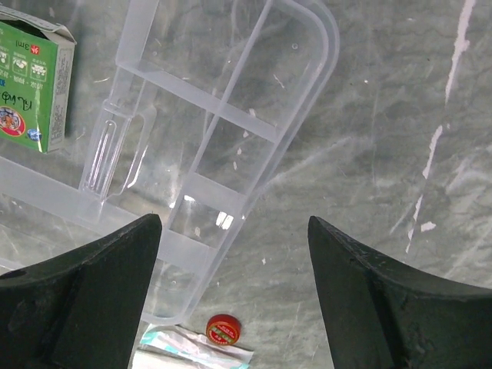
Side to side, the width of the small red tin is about 3 centimeters.
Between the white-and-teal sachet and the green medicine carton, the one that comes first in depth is the green medicine carton.
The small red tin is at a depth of 22 centimeters.
